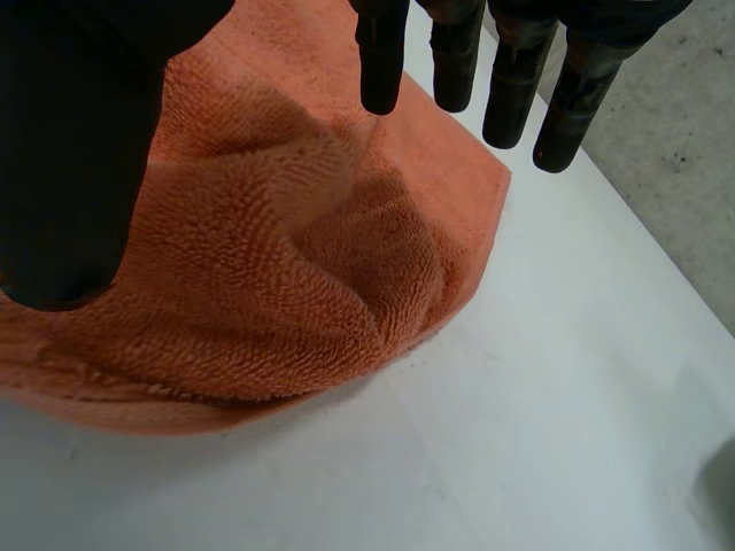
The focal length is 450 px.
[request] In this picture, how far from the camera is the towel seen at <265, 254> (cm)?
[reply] 14.4 cm
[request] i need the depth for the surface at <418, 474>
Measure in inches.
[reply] 6.3 in
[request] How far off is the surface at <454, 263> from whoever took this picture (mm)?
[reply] 225 mm
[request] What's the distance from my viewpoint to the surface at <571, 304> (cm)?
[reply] 30.5 cm
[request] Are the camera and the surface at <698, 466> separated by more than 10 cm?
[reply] yes
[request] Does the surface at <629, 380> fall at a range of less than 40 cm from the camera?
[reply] yes
